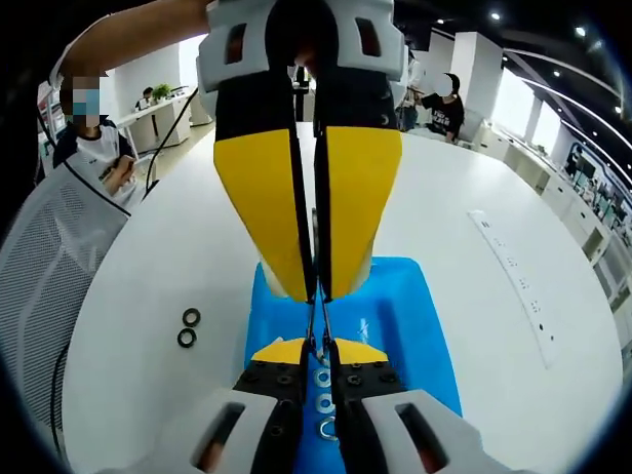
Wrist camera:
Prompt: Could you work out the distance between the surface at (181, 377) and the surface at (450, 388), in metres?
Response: 0.194 m

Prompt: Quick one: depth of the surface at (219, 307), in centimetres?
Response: It's about 17.4 cm away.

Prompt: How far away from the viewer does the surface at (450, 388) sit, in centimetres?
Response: Close to 8.7 cm.

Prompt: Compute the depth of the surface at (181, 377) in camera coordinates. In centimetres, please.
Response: About 12.2 cm.

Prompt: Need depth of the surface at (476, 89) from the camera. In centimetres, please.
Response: It's roughly 228.1 cm from the lens.

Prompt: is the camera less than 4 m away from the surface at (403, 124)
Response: yes

